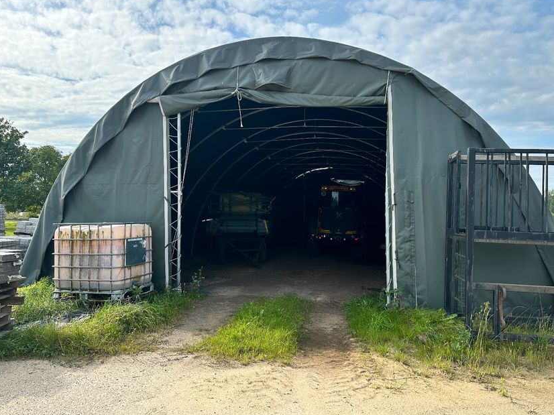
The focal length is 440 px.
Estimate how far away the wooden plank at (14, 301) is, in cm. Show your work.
Endpoints: (4, 301), (24, 300)
Real size ≈ 29.5 cm
Size in pixels = √((24 − 4)² + (301 − 300)²) = 20 px
Distance from the camera = focal length × real size ÷ size in pixels = 440 × 29.5 ÷ 20 = 649.0 cm
